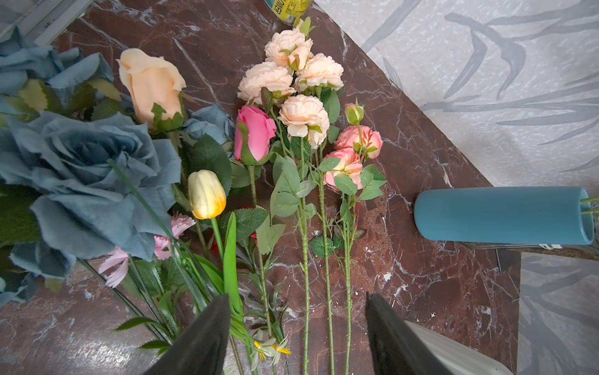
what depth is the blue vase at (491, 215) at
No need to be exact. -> Roughly 0.33 meters.
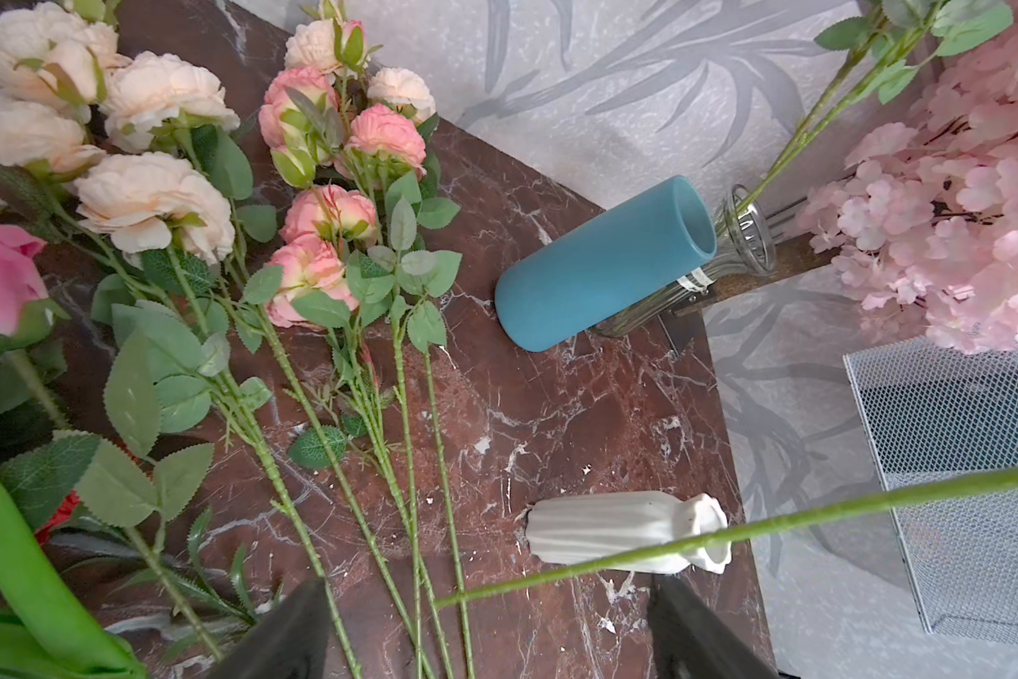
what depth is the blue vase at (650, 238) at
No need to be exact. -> Roughly 0.34 meters.
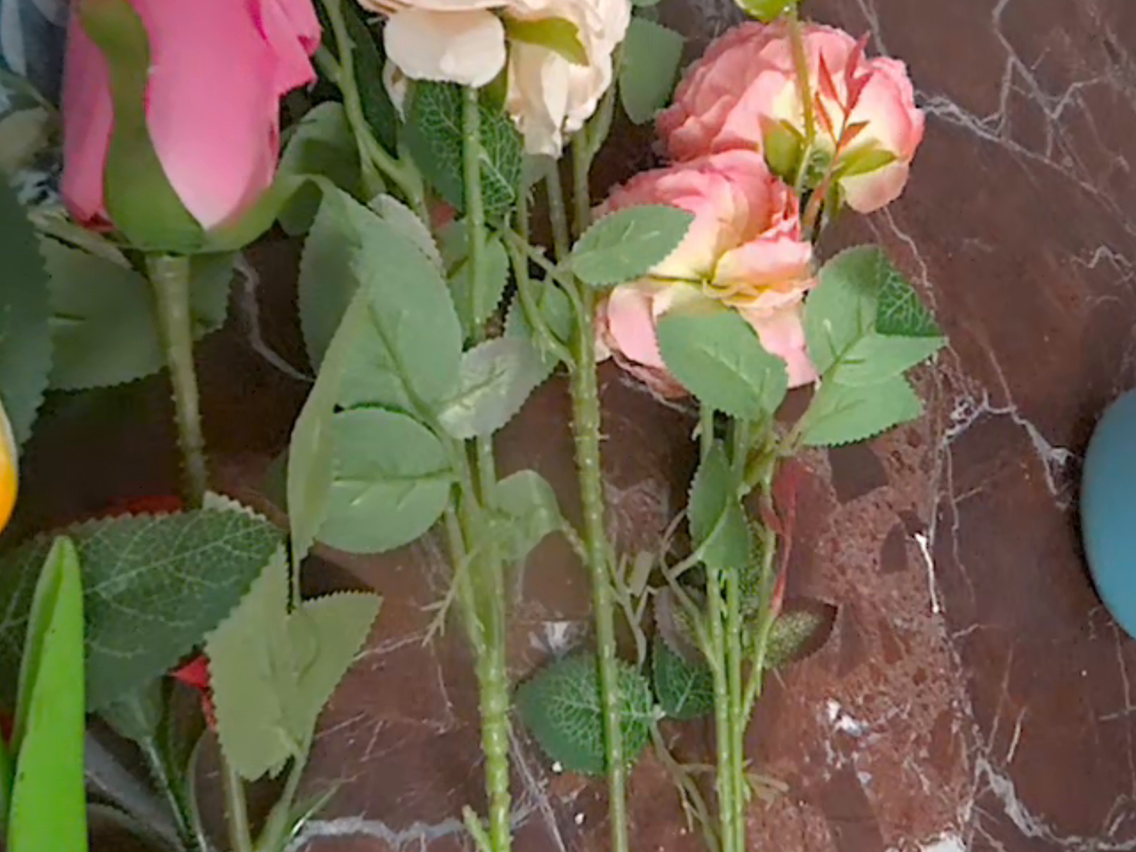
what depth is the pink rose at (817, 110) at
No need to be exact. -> Roughly 0.34 meters.
